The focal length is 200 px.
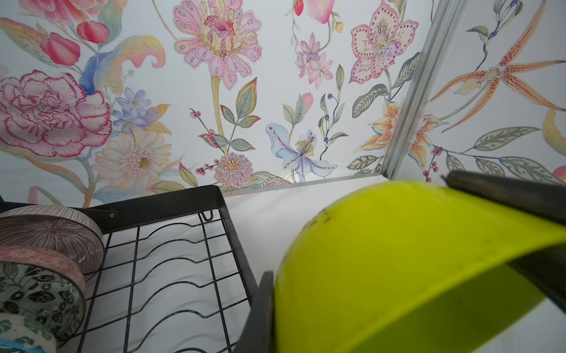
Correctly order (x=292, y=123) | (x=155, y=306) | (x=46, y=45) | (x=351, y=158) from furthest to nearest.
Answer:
1. (x=351, y=158)
2. (x=292, y=123)
3. (x=46, y=45)
4. (x=155, y=306)

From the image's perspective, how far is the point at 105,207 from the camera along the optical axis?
0.285 m

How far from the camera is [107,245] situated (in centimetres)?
28.1

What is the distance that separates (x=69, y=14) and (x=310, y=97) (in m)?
0.416

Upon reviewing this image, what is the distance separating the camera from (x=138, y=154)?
39.3 cm

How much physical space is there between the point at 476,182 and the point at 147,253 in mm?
343

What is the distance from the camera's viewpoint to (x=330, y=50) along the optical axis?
1.394ft

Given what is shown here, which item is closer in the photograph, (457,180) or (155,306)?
(457,180)

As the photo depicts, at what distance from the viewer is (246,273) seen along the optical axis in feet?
0.763

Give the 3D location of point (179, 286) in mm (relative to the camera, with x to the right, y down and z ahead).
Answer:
(-123, 132, 243)

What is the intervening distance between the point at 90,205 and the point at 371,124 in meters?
0.678

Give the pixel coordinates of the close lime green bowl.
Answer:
(398, 259)

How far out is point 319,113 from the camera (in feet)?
1.601

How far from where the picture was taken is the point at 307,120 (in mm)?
486

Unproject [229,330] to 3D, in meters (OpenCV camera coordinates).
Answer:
(-0.054, 0.158, 0.211)

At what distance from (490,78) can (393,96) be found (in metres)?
0.176

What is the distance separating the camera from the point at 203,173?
0.455 m

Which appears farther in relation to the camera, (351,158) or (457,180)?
(351,158)
